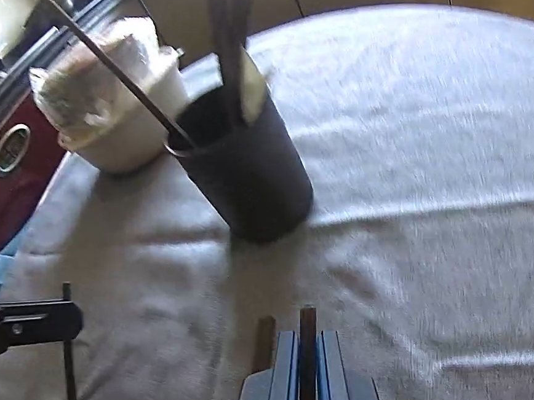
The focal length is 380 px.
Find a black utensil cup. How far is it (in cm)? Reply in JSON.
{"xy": [250, 171], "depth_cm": 23.6}
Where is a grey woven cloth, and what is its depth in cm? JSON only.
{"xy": [509, 245], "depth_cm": 22.3}
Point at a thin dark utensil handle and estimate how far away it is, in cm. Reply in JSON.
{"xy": [103, 56], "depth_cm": 20.6}
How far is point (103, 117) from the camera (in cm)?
33.8
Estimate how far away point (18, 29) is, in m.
0.952
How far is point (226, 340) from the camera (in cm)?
25.6
